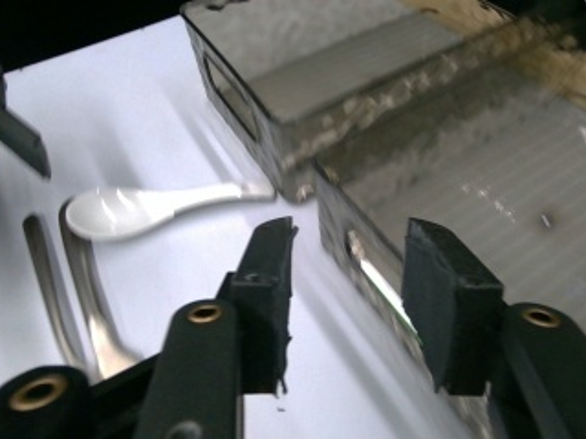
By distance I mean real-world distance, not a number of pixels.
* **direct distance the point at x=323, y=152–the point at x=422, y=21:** 0.29 m
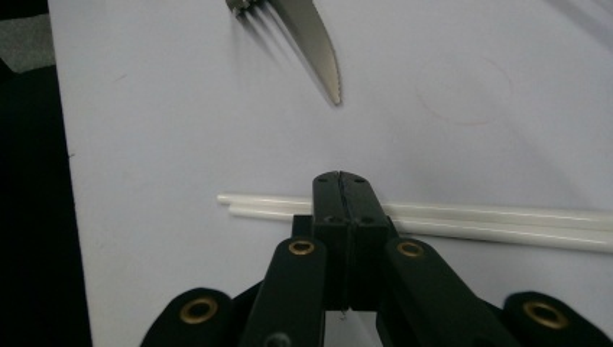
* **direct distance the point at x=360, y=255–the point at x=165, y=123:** 0.11 m
